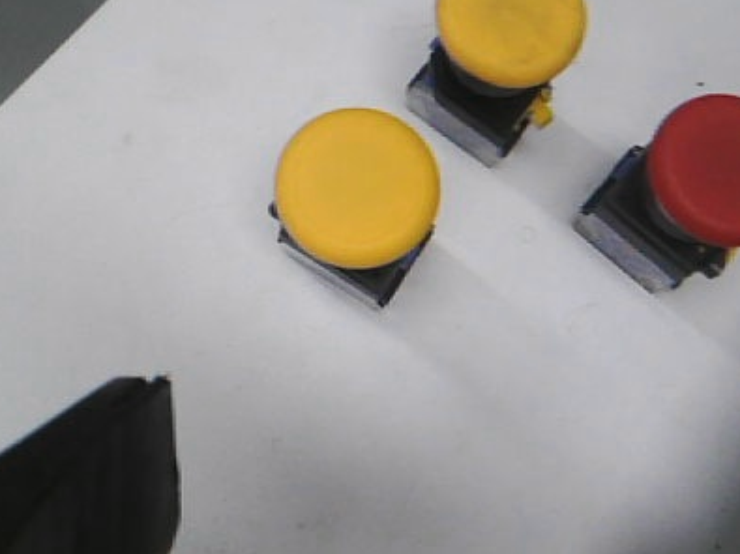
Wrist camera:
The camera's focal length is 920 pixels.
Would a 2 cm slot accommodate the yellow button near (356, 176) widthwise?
No
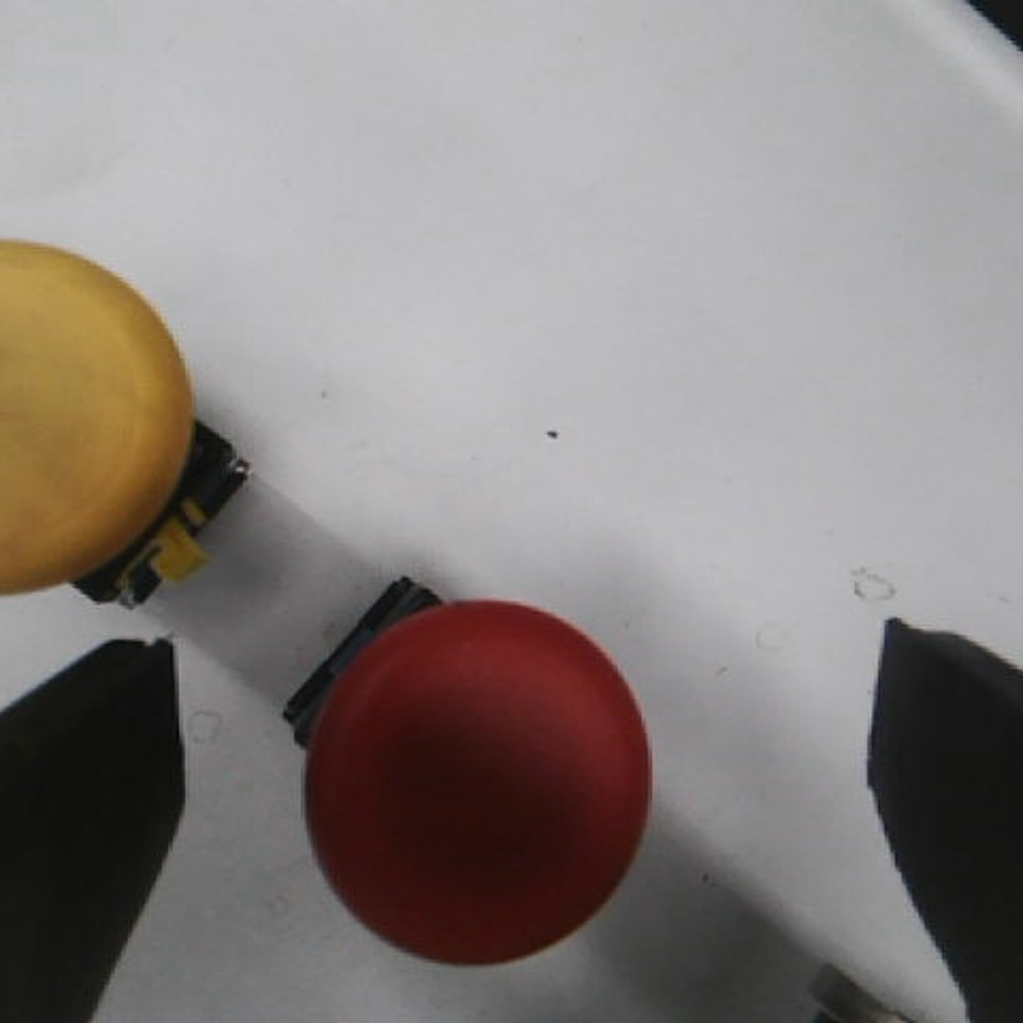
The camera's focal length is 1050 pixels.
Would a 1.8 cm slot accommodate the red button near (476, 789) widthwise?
No
